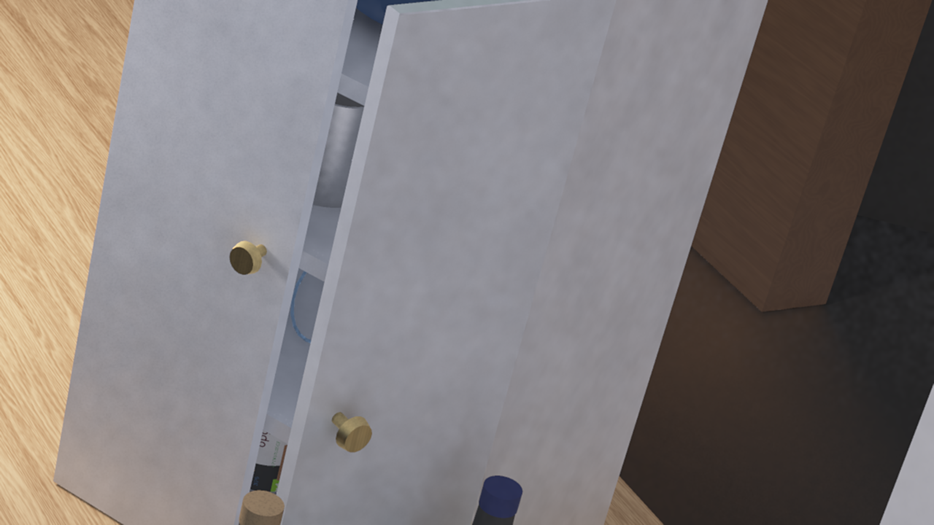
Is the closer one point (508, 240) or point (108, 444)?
point (508, 240)

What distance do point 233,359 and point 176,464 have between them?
0.132m

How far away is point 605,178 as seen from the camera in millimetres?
1839

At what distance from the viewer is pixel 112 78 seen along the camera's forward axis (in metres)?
2.870

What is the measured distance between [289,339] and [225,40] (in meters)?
0.340

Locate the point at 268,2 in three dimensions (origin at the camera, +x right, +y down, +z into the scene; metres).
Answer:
(-0.154, -0.202, 1.844)

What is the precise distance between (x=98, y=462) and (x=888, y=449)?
6.688 feet

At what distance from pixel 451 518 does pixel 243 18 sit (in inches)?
16.89

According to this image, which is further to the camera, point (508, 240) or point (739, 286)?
point (739, 286)

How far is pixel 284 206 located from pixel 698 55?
352 millimetres

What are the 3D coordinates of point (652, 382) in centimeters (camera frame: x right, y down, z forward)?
(30.4, 19.7, 389.1)

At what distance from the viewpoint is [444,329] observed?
1765 millimetres

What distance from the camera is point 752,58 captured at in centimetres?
413.4

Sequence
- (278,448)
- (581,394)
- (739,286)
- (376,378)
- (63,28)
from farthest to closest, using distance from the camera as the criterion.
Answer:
1. (739,286)
2. (63,28)
3. (278,448)
4. (581,394)
5. (376,378)

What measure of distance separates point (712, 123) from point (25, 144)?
38.77 inches

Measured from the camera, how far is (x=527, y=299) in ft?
5.923

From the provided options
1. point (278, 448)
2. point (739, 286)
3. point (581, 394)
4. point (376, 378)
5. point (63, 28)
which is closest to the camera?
point (376, 378)

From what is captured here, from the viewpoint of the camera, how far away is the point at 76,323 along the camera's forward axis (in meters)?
2.389

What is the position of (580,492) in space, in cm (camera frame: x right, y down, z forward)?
(10.2, 20.7, 213.8)

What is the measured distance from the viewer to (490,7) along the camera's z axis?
1.614m

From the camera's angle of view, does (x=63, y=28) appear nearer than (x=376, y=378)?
No

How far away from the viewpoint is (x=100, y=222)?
2.017 meters

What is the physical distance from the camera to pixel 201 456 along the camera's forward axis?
6.698ft
